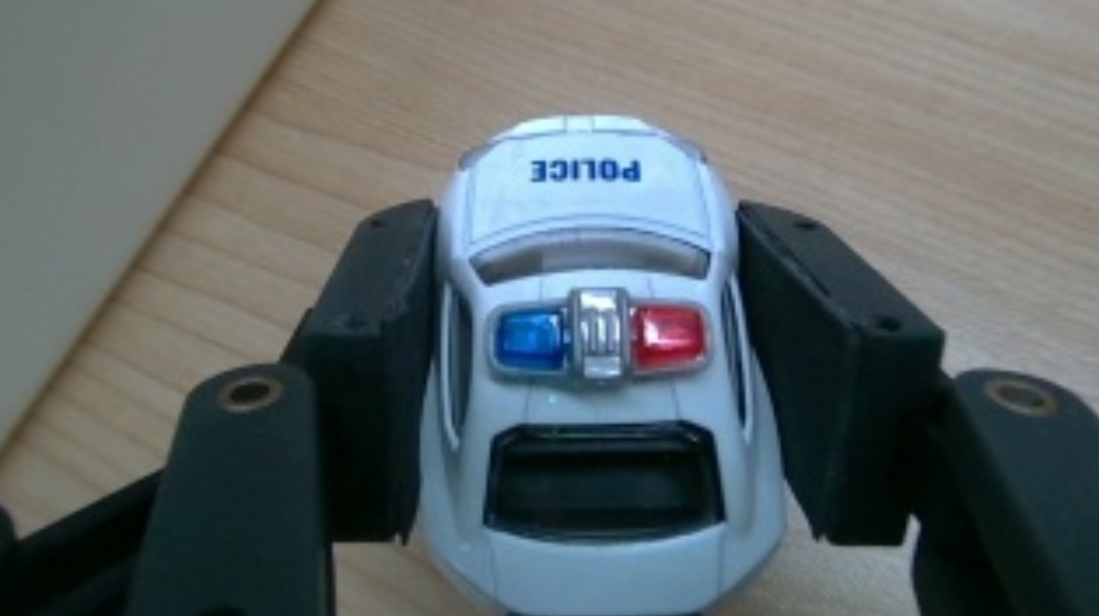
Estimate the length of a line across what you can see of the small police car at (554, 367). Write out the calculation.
Actual size ≈ 3.6 cm
Endpoints: (435, 367), (757, 367)
Size in the image = 757 − 435 = 322 px
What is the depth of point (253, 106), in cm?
16.4
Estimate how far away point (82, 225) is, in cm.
13.1
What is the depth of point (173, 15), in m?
0.130
